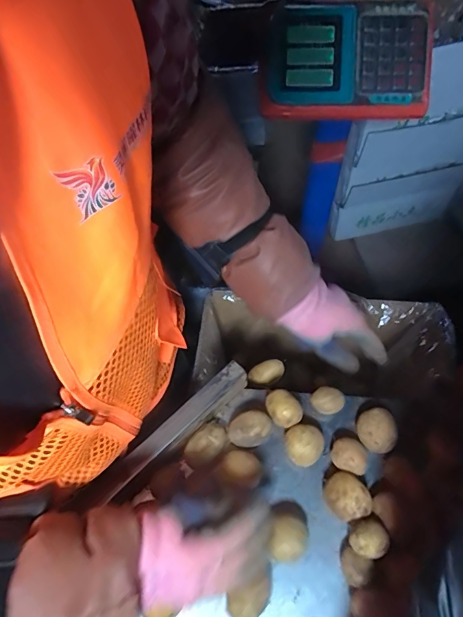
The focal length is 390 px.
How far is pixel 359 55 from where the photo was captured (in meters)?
0.536

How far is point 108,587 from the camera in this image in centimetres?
28.9

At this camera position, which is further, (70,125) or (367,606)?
(367,606)

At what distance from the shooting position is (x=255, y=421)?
1.587 ft

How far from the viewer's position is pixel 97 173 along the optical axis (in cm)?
19.1

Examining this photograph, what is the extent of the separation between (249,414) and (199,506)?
149 millimetres

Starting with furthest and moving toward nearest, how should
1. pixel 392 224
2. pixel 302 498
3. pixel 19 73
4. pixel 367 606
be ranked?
pixel 392 224
pixel 302 498
pixel 367 606
pixel 19 73

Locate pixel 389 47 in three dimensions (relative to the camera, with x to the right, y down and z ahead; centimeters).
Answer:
(22.1, -36.3, 53.0)

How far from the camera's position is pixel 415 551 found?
414 millimetres

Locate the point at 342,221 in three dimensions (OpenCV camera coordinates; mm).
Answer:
(354, -276, 1221)

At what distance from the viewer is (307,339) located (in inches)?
18.65

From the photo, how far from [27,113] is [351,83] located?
0.515 meters

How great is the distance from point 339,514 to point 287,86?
0.567m

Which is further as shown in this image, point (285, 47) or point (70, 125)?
point (285, 47)

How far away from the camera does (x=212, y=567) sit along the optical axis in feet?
1.084

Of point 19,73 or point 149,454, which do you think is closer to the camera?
point 19,73

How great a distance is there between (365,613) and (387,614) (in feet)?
0.071

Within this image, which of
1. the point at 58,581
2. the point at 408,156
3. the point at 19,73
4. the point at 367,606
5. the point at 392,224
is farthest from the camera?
the point at 392,224

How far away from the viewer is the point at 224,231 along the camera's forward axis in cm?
41.9

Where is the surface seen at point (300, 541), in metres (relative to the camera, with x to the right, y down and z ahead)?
(0.074, 0.250, 0.417)

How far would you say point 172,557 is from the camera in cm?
32.1

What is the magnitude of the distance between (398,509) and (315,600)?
0.447 ft

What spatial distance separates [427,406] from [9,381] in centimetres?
48.1
